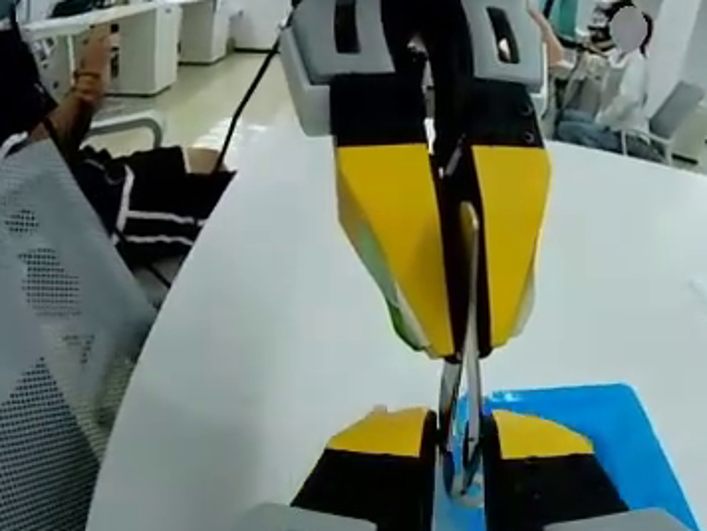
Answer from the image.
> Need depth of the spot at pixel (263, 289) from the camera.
Roughly 35.8 centimetres from the viewpoint.
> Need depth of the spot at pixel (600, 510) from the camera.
Roughly 5.6 centimetres from the viewpoint.
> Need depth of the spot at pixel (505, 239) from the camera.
Roughly 8.8 centimetres from the viewpoint.
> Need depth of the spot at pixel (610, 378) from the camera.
Roughly 29.3 centimetres from the viewpoint.
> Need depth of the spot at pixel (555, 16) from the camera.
Roughly 150.1 centimetres from the viewpoint.
